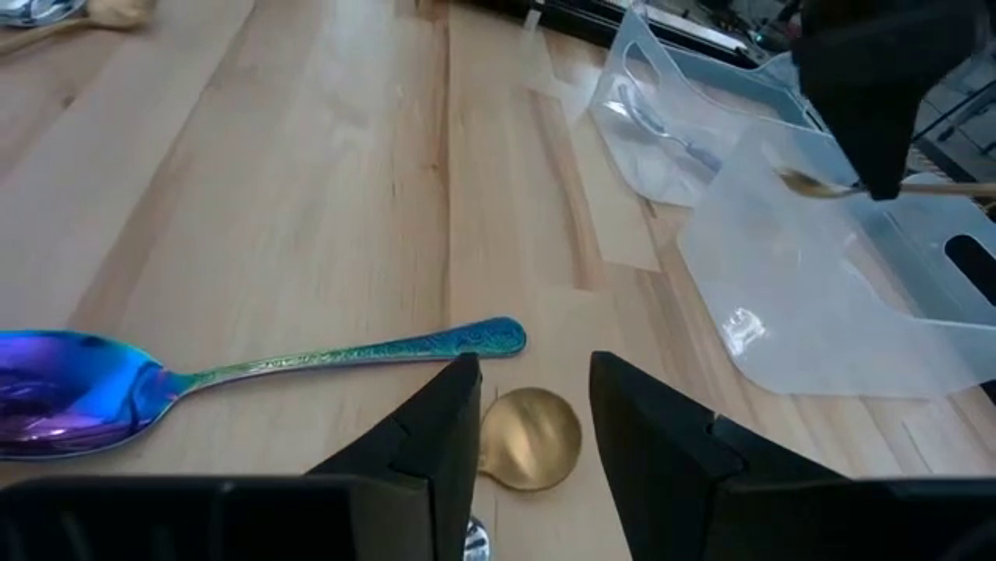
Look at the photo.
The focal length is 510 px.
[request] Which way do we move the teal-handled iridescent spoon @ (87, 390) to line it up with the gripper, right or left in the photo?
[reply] Right
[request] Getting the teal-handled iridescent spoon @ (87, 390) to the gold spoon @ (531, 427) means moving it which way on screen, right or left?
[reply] Right
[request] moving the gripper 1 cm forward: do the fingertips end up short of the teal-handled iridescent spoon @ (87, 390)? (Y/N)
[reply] Y
